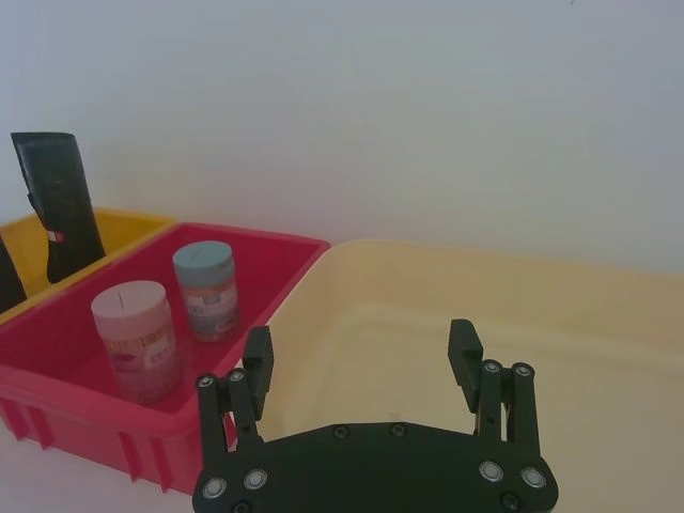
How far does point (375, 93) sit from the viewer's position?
0.37m

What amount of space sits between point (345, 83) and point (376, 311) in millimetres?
215

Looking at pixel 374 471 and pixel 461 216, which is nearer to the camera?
pixel 374 471

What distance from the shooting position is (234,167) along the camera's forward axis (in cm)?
45.7

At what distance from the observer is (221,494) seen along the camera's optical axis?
10.1 cm

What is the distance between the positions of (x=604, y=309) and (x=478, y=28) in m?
0.25

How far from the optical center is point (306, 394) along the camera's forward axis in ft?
1.06

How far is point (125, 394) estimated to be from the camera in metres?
0.31

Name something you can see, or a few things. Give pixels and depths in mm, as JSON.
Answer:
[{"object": "cream bin", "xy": [600, 353], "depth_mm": 358}]

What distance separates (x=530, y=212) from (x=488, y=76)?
0.404ft

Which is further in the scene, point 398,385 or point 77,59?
point 77,59

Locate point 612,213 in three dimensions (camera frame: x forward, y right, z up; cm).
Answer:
(34.7, 22.4, 3.6)

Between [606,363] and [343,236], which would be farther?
[343,236]

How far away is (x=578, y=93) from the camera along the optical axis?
0.32 m

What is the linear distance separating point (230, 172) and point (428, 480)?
1.359ft

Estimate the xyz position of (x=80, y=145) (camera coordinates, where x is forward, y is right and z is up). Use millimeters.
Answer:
(508, -321, 135)

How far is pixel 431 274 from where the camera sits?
394mm

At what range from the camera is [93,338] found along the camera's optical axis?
0.35 metres
